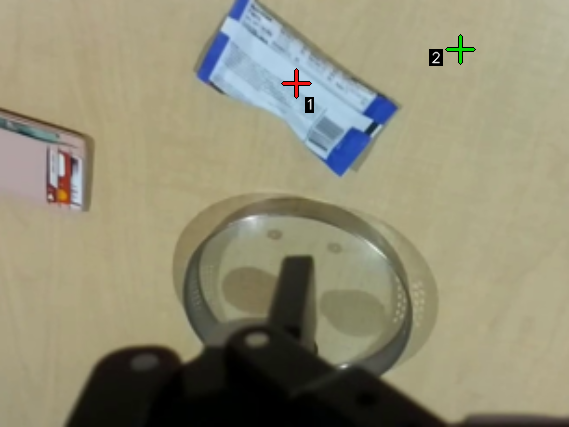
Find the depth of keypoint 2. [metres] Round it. 0.44
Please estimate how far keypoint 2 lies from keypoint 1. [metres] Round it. 0.12
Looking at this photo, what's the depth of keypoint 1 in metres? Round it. 0.47
